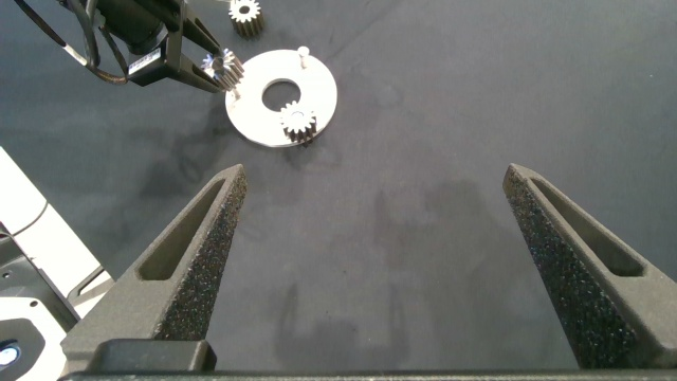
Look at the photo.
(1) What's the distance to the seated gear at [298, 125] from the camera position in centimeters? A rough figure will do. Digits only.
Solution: 39
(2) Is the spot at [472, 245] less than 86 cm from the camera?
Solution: yes
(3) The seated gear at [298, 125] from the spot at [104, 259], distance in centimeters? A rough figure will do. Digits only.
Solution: 26
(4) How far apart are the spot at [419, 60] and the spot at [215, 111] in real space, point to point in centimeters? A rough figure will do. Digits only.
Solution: 27
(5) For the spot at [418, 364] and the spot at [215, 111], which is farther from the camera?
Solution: spot at [215, 111]
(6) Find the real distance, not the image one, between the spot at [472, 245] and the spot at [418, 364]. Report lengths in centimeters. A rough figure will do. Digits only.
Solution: 14
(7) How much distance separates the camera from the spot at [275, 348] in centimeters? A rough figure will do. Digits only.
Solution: 34
